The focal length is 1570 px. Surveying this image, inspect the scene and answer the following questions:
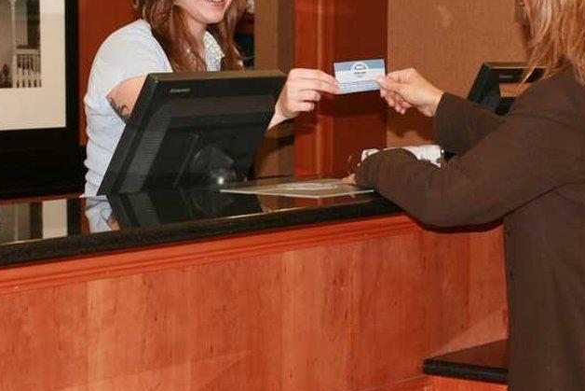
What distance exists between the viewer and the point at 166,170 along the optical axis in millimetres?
3227

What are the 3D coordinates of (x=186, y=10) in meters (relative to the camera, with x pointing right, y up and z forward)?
(-0.25, 0.43, 3.64)

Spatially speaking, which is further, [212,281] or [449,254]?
[449,254]

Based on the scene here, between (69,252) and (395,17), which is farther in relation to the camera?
(395,17)

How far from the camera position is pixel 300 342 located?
117 inches

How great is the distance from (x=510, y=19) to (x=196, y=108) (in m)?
4.05

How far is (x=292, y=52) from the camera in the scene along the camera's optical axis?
23.0 ft

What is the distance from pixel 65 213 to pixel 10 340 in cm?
45

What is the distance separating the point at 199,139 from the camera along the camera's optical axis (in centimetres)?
318

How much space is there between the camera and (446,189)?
108 inches

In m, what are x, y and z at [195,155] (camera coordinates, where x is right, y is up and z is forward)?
(-0.20, 0.08, 3.23)

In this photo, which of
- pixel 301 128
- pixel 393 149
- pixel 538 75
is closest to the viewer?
pixel 393 149

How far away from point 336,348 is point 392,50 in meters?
4.36

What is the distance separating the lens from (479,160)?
8.80ft

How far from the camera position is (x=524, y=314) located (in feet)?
9.09

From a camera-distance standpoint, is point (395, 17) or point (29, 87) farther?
point (395, 17)

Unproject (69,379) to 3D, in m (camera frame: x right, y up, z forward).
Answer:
(-0.36, -0.30, 2.52)

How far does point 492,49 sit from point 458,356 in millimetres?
3860

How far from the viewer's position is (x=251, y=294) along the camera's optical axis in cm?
285

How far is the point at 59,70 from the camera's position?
5669 mm

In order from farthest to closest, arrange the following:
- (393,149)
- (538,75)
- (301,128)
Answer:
(301,128) → (538,75) → (393,149)

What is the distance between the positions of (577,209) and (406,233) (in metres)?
0.57

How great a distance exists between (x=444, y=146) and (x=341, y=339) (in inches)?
18.5
